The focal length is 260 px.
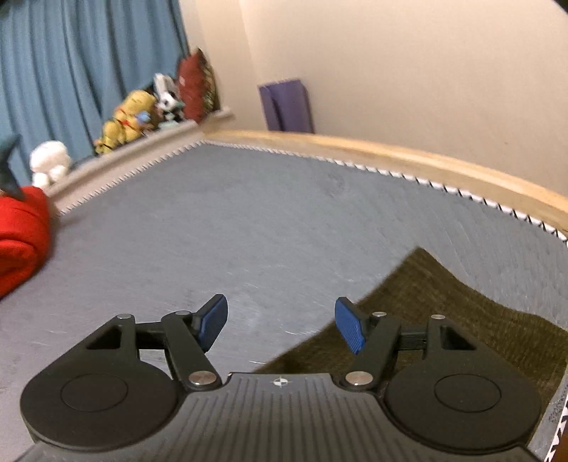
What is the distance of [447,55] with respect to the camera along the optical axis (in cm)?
54.0

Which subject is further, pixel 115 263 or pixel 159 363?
pixel 115 263

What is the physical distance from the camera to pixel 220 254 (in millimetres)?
419

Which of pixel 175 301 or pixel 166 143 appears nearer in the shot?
pixel 175 301

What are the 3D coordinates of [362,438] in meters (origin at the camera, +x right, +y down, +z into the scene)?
(0.015, 0.038, 0.037)

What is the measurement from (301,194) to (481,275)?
14.58 inches

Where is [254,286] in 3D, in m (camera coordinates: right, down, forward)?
(-0.035, 0.064, 0.341)

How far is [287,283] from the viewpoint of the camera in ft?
1.093

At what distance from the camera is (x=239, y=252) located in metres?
0.410

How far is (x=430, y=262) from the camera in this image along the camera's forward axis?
0.250 m

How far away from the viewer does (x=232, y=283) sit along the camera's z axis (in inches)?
13.92

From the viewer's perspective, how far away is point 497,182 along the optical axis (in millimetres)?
340

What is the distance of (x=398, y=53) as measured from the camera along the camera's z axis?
663 mm

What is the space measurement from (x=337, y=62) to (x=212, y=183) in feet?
2.302

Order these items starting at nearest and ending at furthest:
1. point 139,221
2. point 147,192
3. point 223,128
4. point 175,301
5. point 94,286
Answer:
1. point 175,301
2. point 94,286
3. point 139,221
4. point 147,192
5. point 223,128

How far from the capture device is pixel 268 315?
0.964 feet

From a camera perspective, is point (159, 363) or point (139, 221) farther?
point (139, 221)

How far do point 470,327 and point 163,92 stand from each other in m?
1.672

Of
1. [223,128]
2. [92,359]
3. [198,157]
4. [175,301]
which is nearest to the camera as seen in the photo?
[92,359]

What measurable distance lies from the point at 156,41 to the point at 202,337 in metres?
2.137

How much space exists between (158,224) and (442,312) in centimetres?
58.1

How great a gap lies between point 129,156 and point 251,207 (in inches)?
35.18

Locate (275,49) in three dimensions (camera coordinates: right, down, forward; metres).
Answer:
(-0.025, -0.909, 1.055)
